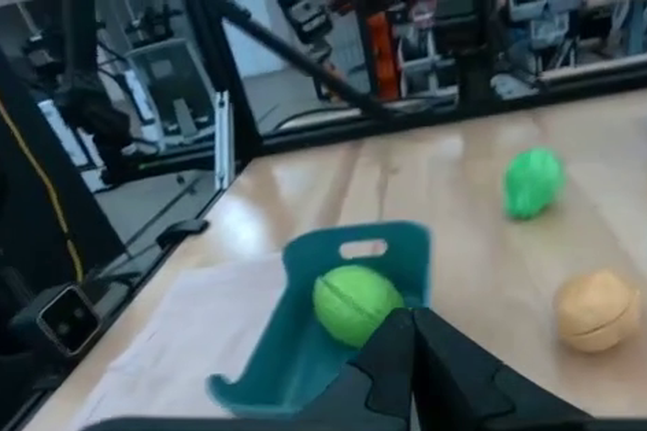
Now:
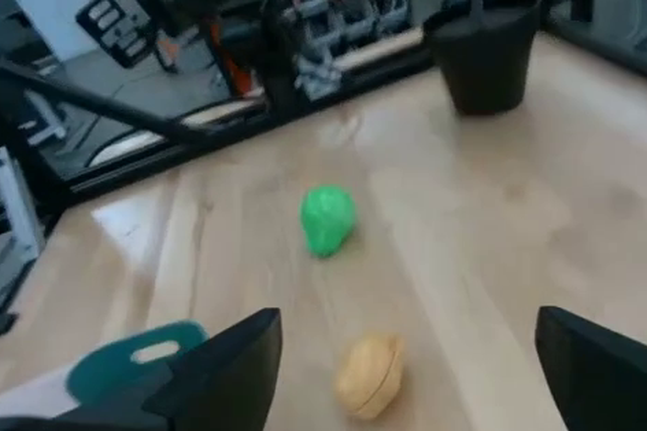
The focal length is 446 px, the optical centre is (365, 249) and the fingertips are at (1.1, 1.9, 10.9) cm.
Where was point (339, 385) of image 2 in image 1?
[564, 308]
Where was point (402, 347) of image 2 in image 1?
[639, 291]
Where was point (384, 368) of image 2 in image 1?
[623, 302]
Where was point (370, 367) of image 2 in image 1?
[608, 296]
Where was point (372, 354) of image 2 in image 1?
[609, 285]
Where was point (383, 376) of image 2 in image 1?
[621, 309]
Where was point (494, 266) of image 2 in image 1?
out of view
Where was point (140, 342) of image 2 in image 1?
[348, 235]
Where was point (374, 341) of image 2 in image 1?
[610, 275]
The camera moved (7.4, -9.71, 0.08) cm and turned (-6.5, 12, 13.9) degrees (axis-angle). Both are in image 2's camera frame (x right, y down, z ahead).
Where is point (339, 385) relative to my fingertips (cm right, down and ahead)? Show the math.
Match in image 1: (564, 308)
Lens distortion: small
Without the rotation = (564, 308) rotated by (6.5, -12, -13.9) degrees = (462, 220)
Shift in y = 220 − 385 = -165 px
Pixels from centre = 220 − 249 = -29 px
Depth = (focal length × move down − pixels from centre × move ahead) / shift = (446 × (-9.71) − (-29) × 0.08) / (-165) = (-4330.66 − (-2.32)) / (-165) = -4328.34 / (-165) = 26.2 cm
Right of the camera = (x − centre x) × depth / focal length = (339 − 365) × 26.2 / 446 = -1.5 cm
Down from the camera = (y − centre y) × depth / focal length = (385 − 249) × 26.2 / 446 = 8.0 cm
From the fingertips = (right, down, depth) − fingertips = (-1.5, 8.0, 26.2) − (1.1, 1.9, 10.9) = (-2.6, 6.1, 15.3) cm
Would closing now pinch that exact spot? no
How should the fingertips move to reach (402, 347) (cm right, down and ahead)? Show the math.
Match in image 1: (639, 291)
Lens distortion: small
Without the rotation = (639, 291) rotated by (6.5, -12, -13.9) degrees = (521, 189)
Shift in y = 189 − 347 = -158 px
Pixels from centre = 189 − 249 = -60 px
Depth = (focal length × move down − pixels from centre × move ahead) / shift = (446 × (-9.71) − (-60) × 0.08) / (-158) = (-4330.66 − (-4.8)) / (-158) = -4325.86 / (-158) = 27.4 cm
Right of the camera = (x − centre x) × depth / focal length = (402 − 365) × 27.4 / 446 = 2.3 cm
Down from the camera = (y − centre y) × depth / focal length = (347 − 249) × 27.4 / 446 = 6.0 cm
From the fingertips = (right, down, depth) − fingertips = (2.3, 6.0, 27.4) − (1.1, 1.9, 10.9) = (1.2, 4.1, 16.5) cm
Would closing now pinch that exact spot? no
